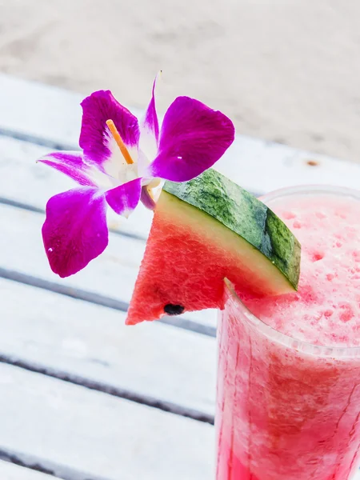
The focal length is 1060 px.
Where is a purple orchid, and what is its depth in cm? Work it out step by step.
Location: (124, 169)
Opposite edges: (42, 238), (201, 103)
Size in the image = √((201 − 42)² + (238 − 103)²) = 209 px
Physical size ≈ 7.2 cm
Distance from the camera = focal length × physical size ÷ size in the image = 1060 × 7.2 ÷ 209 = 36.5 cm
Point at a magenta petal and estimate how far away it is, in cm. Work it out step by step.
Location: (74, 230)
Opposite edges: (62, 277), (86, 187)
Size in the image = √((86 − 62)² + (277 − 187)²) = 93 px
Physical size ≈ 3.2 cm
Distance from the camera = focal length × physical size ÷ size in the image = 1060 × 3.2 ÷ 93 = 36.5 cm
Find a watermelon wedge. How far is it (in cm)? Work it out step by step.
Location: (211, 249)
Opposite edges: (138, 278), (283, 225)
Size in the image = √((283 − 138)² + (278 − 225)²) = 154 px
Physical size ≈ 5.4 cm
Distance from the camera = focal length × physical size ÷ size in the image = 1060 × 5.4 ÷ 154 = 37.2 cm
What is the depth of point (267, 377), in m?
0.391
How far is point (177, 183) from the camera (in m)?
0.362
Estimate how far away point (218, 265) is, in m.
0.380
